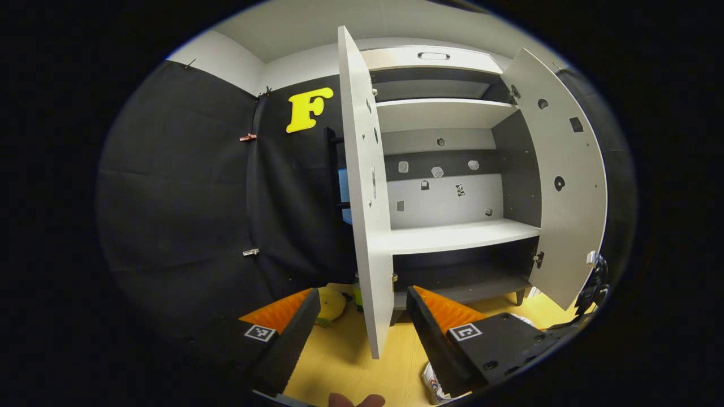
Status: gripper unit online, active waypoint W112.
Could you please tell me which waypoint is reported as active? Waypoint W112
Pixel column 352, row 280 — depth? Pixel column 352, row 280 sits about 0.892 metres away.
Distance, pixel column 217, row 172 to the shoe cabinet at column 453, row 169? Close to 1.077 metres.
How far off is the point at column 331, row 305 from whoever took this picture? 0.560 metres from the camera.
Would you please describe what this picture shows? A wide-angle view from a gripper with two orange-tipped fingers shows a white cabinet with its doors open, beside black fabric hangings and a yellow letter F.
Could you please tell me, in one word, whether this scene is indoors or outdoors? Indoors
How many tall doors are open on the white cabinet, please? There are two open doors.
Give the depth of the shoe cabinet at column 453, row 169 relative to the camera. It's roughly 0.654 metres from the lens.
